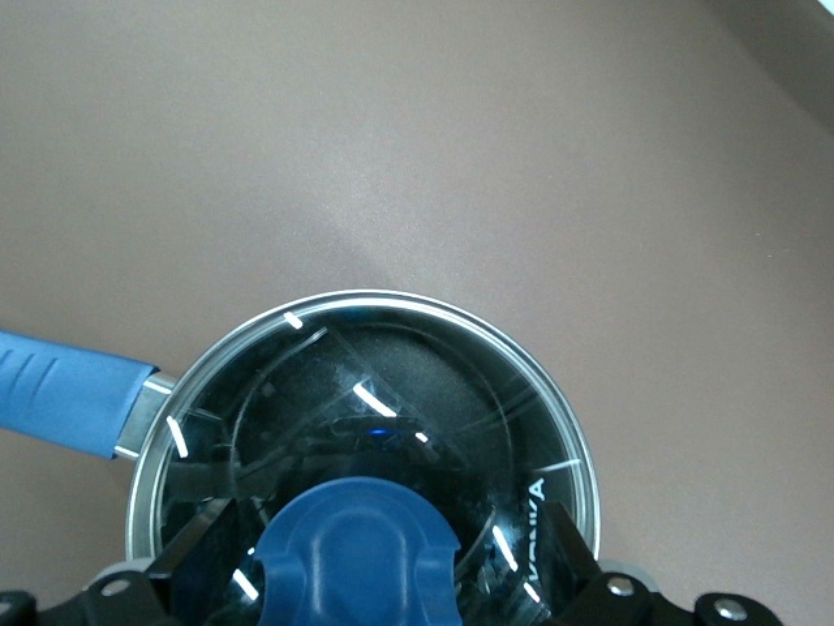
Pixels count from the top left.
Input: need to line the fingers up with the long blue handle, which way, left or right?
Output: Left, that's it.
Input: How much approach distance remains between the fingertips and the long blue handle?
Output: I'd say 0.021 m.
Input: State the up/down offset of the long blue handle from the gripper's pointing line in the gripper frame.
Output: 0.032 m up in the tool frame.
